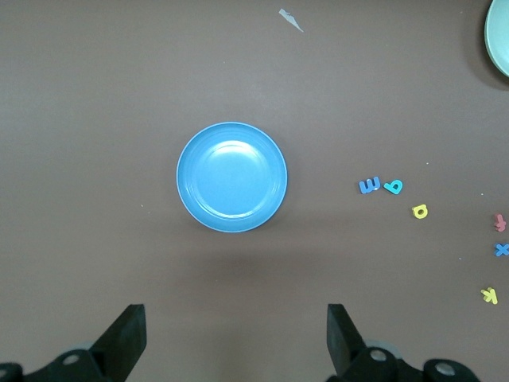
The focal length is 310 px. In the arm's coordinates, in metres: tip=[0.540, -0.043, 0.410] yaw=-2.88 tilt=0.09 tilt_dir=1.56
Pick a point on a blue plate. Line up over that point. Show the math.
Blue plate: pixel (231, 177)
Spot straight below the gripper: (256, 190)
Gap right in the image: about -0.045 m
Gap up in the image: about 0.026 m
Image right, in the arm's axes = (cos(yaw), sin(yaw)) = (cos(-2.88), sin(-2.88)) = (-0.966, -0.259)
Image up, in the arm's axes = (-sin(yaw), cos(yaw)) = (0.259, -0.966)
Move = gap right * image right + gap up * image up = -0.045 * (-0.966, -0.259) + 0.026 * (0.259, -0.966) = (0.050, -0.013) m
Target = tip + move = (0.540, -0.043) + (0.050, -0.013) = (0.590, -0.056) m
Distance to move = sqrt(0.050^2 + (-0.013)^2) = 0.052 m
Lined up before moving (within 0.02 m)? 0.052 >= 0.02, so no
